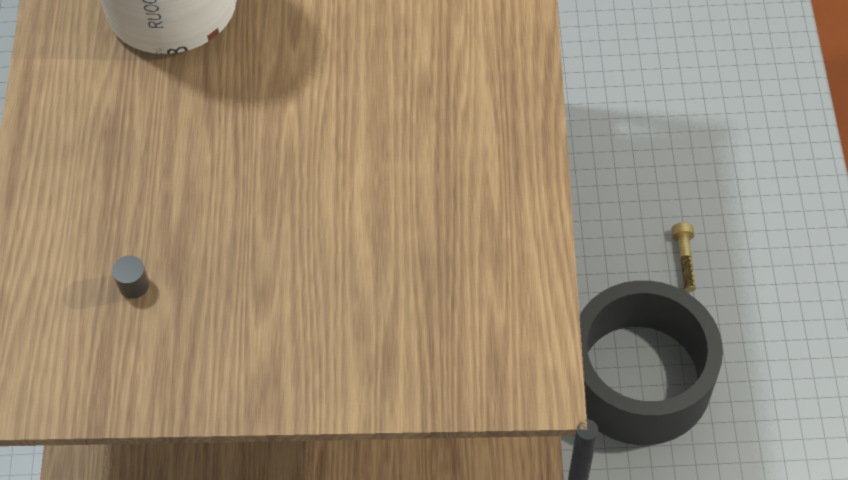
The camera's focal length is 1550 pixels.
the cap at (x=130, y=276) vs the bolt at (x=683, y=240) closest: the cap
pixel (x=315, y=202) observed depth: 74.6 centimeters
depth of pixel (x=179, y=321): 71.5 centimeters
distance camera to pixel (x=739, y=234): 107.6 centimeters
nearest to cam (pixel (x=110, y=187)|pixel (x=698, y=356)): pixel (x=110, y=187)
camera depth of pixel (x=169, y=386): 69.9 centimeters
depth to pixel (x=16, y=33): 80.0 centimeters
